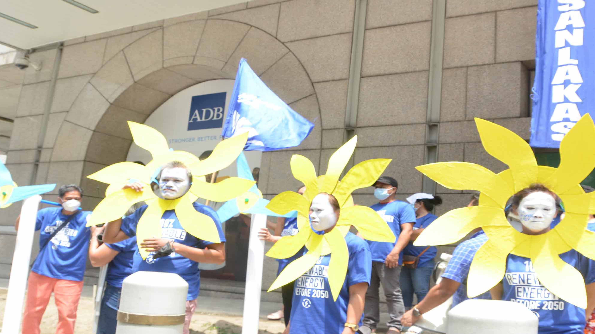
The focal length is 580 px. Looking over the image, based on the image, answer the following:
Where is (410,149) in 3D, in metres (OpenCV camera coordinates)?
(1.53, -0.24, 7.73)

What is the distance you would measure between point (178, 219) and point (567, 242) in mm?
2191

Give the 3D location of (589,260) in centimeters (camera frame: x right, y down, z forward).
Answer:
(139, 45, 269)

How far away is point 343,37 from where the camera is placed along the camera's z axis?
869cm

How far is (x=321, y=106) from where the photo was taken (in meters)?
8.59

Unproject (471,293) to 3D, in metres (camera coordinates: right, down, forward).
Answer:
(0.77, 0.56, 2.53)

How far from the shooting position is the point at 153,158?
3.73 meters

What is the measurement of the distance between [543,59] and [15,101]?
14.4 meters

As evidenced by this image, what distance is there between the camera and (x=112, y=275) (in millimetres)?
4199

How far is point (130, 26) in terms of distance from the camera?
37.2 ft

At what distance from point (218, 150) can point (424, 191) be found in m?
4.39

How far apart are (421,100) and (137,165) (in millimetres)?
4901

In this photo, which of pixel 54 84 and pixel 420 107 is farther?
pixel 54 84

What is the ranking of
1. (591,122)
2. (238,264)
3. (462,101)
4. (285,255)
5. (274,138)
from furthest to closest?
(238,264)
(462,101)
(274,138)
(285,255)
(591,122)

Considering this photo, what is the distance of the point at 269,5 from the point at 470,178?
745cm

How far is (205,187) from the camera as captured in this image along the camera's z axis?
11.8 ft

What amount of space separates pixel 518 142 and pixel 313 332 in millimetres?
1440

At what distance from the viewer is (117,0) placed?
33.8 ft

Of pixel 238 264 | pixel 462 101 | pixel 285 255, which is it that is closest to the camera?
pixel 285 255

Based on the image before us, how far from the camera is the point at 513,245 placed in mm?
2660

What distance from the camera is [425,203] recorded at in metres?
6.72

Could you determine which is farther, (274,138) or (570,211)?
(274,138)

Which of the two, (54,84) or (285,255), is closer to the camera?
(285,255)
